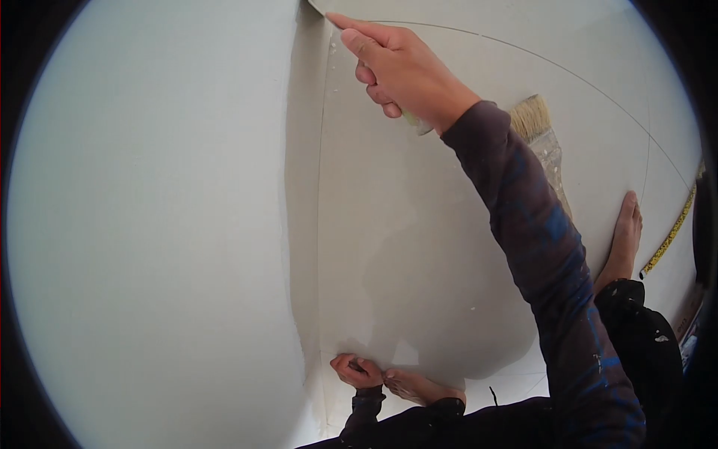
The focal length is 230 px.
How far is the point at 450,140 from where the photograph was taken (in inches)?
6.86

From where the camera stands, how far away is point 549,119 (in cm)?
18.5

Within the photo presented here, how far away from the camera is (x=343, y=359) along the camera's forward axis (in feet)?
1.365

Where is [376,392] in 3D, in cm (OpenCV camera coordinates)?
(3.6, 36.3, 42.0)

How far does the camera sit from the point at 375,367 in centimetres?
42.2

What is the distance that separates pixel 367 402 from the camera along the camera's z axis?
1.287ft

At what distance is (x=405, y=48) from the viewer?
130 millimetres

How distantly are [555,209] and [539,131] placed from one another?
0.118 m

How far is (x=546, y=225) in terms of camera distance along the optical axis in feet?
0.490

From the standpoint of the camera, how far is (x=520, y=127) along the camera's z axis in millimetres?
198

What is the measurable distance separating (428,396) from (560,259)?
0.418 m

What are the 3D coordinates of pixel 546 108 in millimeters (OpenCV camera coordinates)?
(225, -147, 181)

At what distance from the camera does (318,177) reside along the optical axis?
0.305 metres

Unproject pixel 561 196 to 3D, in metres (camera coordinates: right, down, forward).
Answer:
(0.270, -0.045, 0.218)
